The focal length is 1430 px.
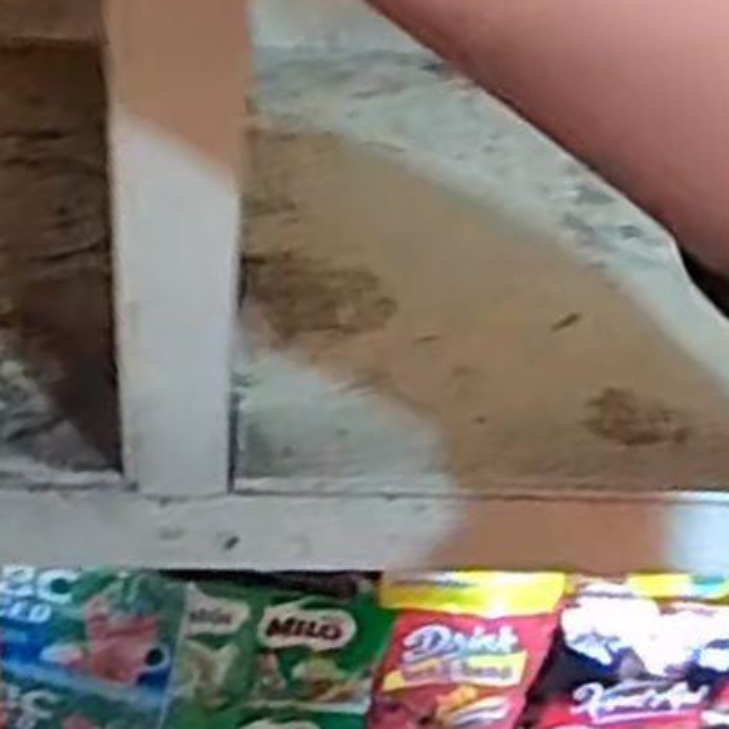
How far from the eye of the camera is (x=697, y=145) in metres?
0.257

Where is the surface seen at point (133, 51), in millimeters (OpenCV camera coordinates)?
(-53, -72, 329)

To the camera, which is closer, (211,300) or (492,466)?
(211,300)

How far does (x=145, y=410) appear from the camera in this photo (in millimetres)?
411

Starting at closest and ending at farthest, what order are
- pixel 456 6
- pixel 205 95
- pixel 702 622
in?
pixel 456 6 < pixel 205 95 < pixel 702 622

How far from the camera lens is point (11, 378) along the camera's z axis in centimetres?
47.1

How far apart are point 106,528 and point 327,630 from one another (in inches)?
11.18

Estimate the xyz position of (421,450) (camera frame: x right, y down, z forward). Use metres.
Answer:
(0.018, 0.028, 0.463)

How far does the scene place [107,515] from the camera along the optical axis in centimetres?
44.9

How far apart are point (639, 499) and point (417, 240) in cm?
13.3

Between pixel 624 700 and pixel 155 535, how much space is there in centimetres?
37.5

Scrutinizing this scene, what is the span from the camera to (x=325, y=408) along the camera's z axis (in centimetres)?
47.1

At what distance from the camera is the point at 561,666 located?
73.6cm

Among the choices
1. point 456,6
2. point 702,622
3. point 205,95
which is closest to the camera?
point 456,6

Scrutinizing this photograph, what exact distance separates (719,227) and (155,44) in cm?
13.6

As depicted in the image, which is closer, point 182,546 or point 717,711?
point 182,546

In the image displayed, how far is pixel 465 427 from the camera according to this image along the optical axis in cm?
47.6

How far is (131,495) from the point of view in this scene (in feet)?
1.475

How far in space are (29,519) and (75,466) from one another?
0.073ft

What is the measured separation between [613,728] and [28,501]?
430mm

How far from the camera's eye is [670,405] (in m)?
0.488

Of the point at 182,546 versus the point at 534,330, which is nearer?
the point at 182,546

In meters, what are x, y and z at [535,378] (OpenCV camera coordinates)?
(0.059, 0.005, 0.497)
